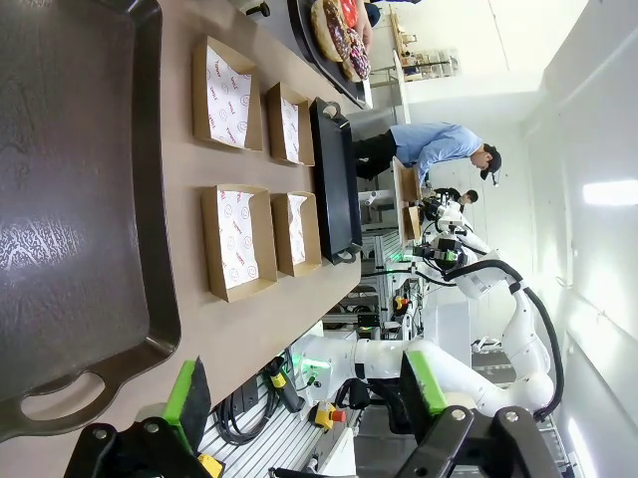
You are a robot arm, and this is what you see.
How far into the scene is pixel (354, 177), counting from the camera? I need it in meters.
~1.055 m
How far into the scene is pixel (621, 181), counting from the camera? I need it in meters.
~2.030 m
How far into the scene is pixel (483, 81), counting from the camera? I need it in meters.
~3.813 m
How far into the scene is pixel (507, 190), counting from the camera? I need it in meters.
~3.957 m
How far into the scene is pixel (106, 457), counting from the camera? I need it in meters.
~0.074 m
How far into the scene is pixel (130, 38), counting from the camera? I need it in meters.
~0.311 m
